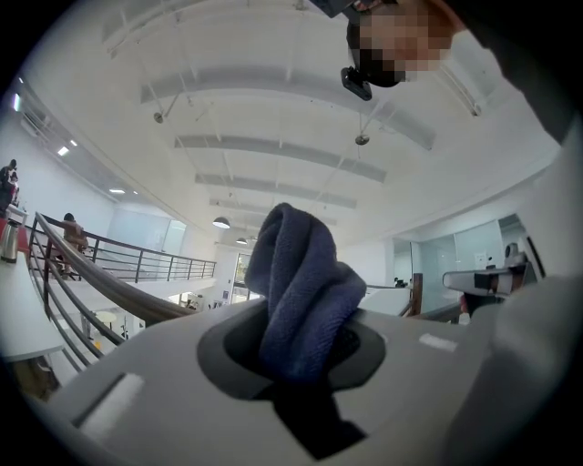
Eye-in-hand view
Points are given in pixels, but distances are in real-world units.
Measured point to point, the spot at pixel (260, 158) and the spot at pixel (314, 138) are 1.27m apart.
Of the spot at pixel (388, 268) and the spot at pixel (189, 177), the lower depth value goes to the spot at pixel (388, 268).
The spot at pixel (314, 138) sits 2.19m from the camera.
